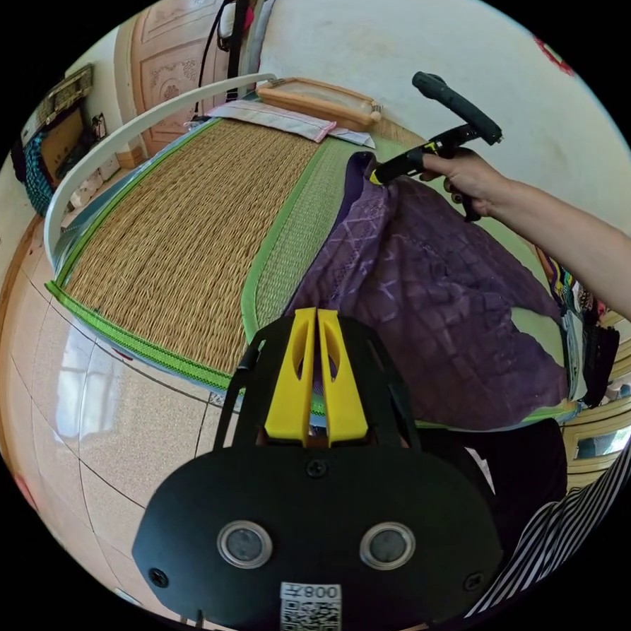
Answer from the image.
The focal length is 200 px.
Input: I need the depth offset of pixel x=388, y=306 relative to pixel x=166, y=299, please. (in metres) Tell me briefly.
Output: Around 0.058 m deeper.
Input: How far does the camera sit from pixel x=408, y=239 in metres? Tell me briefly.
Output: Its depth is about 0.328 m.
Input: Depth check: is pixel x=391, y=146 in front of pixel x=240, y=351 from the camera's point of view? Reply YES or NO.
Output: NO
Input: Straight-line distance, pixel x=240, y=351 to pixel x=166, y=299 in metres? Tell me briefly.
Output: 0.123 m or so.
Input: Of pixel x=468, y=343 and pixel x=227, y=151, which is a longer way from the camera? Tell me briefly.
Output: That would be pixel x=227, y=151.
